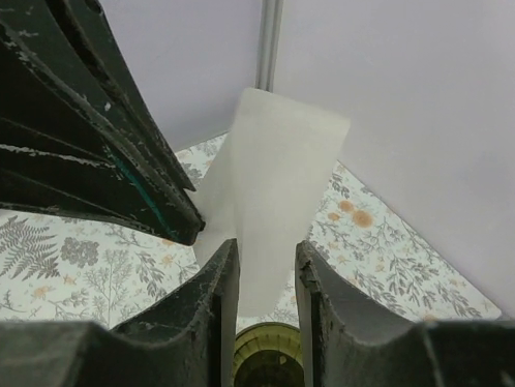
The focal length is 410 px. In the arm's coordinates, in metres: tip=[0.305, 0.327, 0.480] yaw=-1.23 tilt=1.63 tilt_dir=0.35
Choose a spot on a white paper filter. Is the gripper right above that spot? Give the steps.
White paper filter: pixel (261, 189)
Going straight down, the gripper lands at: (264, 261)
Gap right in the image ~ -0.004 m
Gap up in the image ~ 0.018 m
Image right, in the arm's axes = (cos(yaw), sin(yaw)) = (cos(-1.23), sin(-1.23)) = (0.334, -0.942)
Image up, in the arm's axes = (-sin(yaw), cos(yaw)) = (0.942, 0.334)
Move = gap right * image right + gap up * image up = -0.004 * (0.334, -0.942) + 0.018 * (0.942, 0.334) = (0.016, 0.010) m
New position = tip + move = (0.305, 0.327) + (0.016, 0.010) = (0.321, 0.337) m
Length of the move = sqrt(0.016**2 + 0.010**2) = 0.019 m
Lined up (within 0.02 m)? 0.019 < 0.02, so yes
